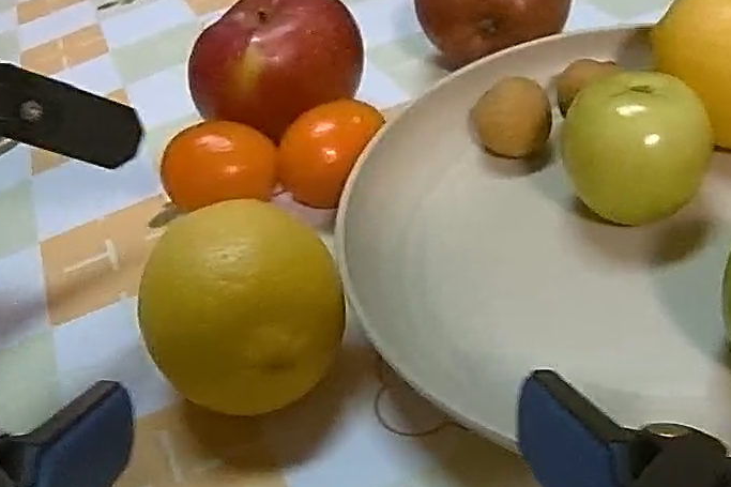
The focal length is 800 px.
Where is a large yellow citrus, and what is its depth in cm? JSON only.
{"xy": [239, 308], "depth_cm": 18.8}
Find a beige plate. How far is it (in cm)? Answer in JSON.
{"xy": [476, 270], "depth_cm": 23.7}
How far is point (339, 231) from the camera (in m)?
0.229
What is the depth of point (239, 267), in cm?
19.1
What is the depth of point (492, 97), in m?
0.271
